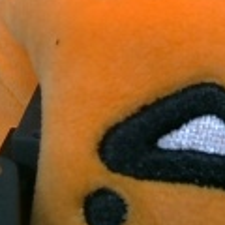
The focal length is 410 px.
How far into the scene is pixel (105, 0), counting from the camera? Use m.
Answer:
Approximately 0.070 m.
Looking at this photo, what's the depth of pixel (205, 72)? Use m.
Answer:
Approximately 0.066 m.
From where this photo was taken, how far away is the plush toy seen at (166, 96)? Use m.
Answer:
Approximately 0.066 m.
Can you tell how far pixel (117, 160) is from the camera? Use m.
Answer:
Approximately 0.065 m.
